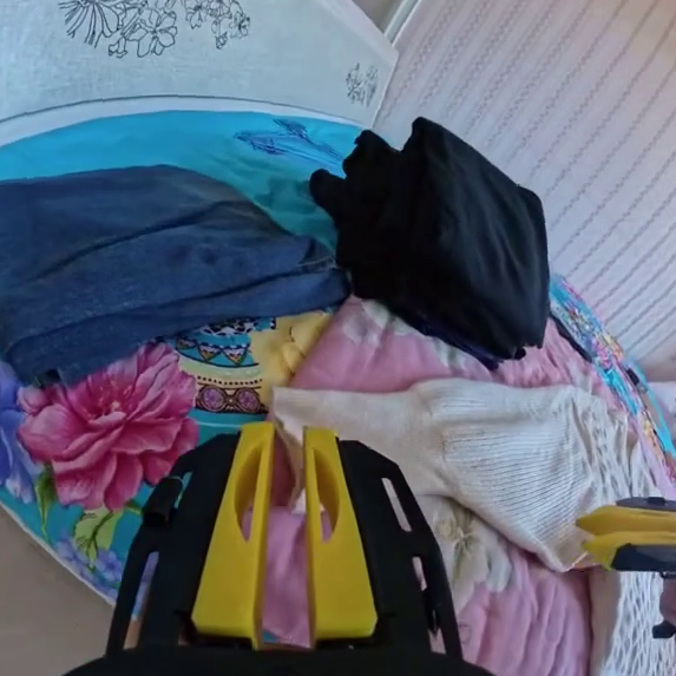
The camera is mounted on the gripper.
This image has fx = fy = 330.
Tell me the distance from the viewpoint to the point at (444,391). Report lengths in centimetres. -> About 36.3cm.
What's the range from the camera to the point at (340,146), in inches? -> About 44.4in.
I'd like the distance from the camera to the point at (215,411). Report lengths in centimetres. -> About 25.2cm.
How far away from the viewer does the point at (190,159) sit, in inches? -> About 22.4in.
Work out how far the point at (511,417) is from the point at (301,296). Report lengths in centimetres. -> About 32.3cm.
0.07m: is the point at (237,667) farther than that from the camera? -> No.
